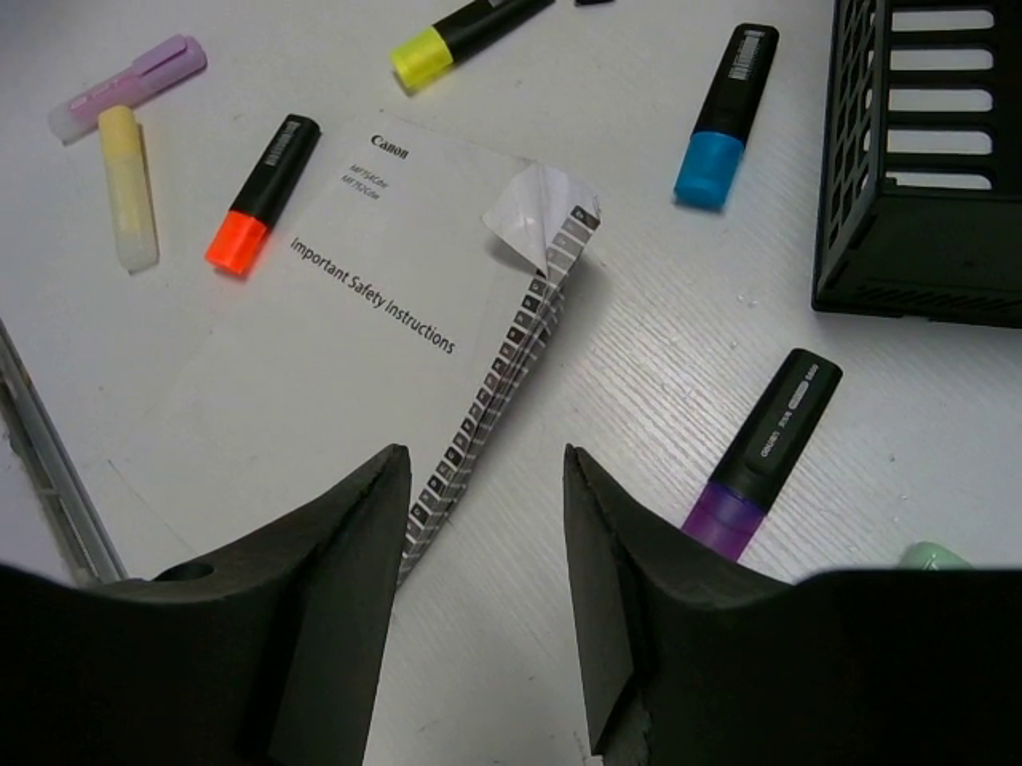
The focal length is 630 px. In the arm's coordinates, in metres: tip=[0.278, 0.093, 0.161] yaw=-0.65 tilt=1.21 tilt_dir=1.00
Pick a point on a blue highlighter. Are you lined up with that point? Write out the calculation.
Blue highlighter: at (725, 120)
Spot straight below the gripper: (564, 525)
Offset right in the picture ≈ 0.087 m
Offset up in the picture ≈ 0.197 m
Picture right, in the arm's axes = (cos(yaw), sin(yaw)) = (cos(-0.65), sin(-0.65)) = (0.796, -0.605)
Picture up, in the arm's axes = (-sin(yaw), cos(yaw)) = (0.605, 0.796)
Move = offset right * picture right + offset up * picture up = 0.087 * (0.796, -0.605) + 0.197 * (0.605, 0.796) = (0.188, 0.104) m
Goal = tip + move = (0.278, 0.093) + (0.188, 0.104) = (0.466, 0.197) m
Length of the move = sqrt(0.188^2 + 0.104^2) = 0.215 m
Lined up (within 0.02 m)? 0.215 >= 0.02, so no
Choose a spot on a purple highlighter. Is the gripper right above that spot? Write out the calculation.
Purple highlighter: at (751, 474)
Spot straight below the gripper: (564, 525)
Offset right in the picture ≈ 0.082 m
Offset up in the picture ≈ 0.018 m
Picture right, in the arm's axes = (cos(yaw), sin(yaw)) = (cos(-0.65), sin(-0.65)) = (0.796, -0.605)
Picture up, in the arm's axes = (-sin(yaw), cos(yaw)) = (0.605, 0.796)
Move = offset right * picture right + offset up * picture up = 0.082 * (0.796, -0.605) + 0.018 * (0.605, 0.796) = (0.076, -0.035) m
Goal = tip + move = (0.278, 0.093) + (0.076, -0.035) = (0.354, 0.058) m
Length of the move = sqrt(0.076^2 + (-0.035)^2) = 0.084 m
Lined up (within 0.02 m)? 0.084 >= 0.02, so no
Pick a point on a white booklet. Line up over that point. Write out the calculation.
White booklet: at (392, 319)
Spot straight below the gripper: (564, 525)
Offset right in the picture ≈ -0.087 m
Offset up in the picture ≈ 0.105 m
Picture right, in the arm's axes = (cos(yaw), sin(yaw)) = (cos(-0.65), sin(-0.65)) = (0.796, -0.605)
Picture up, in the arm's axes = (-sin(yaw), cos(yaw)) = (0.605, 0.796)
Move = offset right * picture right + offset up * picture up = -0.087 * (0.796, -0.605) + 0.105 * (0.605, 0.796) = (-0.006, 0.136) m
Goal = tip + move = (0.278, 0.093) + (-0.006, 0.136) = (0.272, 0.229) m
Length of the move = sqrt((-0.006)^2 + 0.136^2) = 0.136 m
Lined up before moving (within 0.02 m)? 0.136 >= 0.02, so no
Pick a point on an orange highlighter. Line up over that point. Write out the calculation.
Orange highlighter: at (264, 195)
Spot straight below the gripper: (564, 525)
Offset right in the picture ≈ -0.172 m
Offset up in the picture ≈ 0.190 m
Picture right, in the arm's axes = (cos(yaw), sin(yaw)) = (cos(-0.65), sin(-0.65)) = (0.796, -0.605)
Picture up, in the arm's axes = (-sin(yaw), cos(yaw)) = (0.605, 0.796)
Move = offset right * picture right + offset up * picture up = -0.172 * (0.796, -0.605) + 0.190 * (0.605, 0.796) = (-0.022, 0.255) m
Goal = tip + move = (0.278, 0.093) + (-0.022, 0.255) = (0.256, 0.348) m
Length of the move = sqrt((-0.022)^2 + 0.255^2) = 0.256 m
Lined up before moving (within 0.02 m)? 0.256 >= 0.02, so no
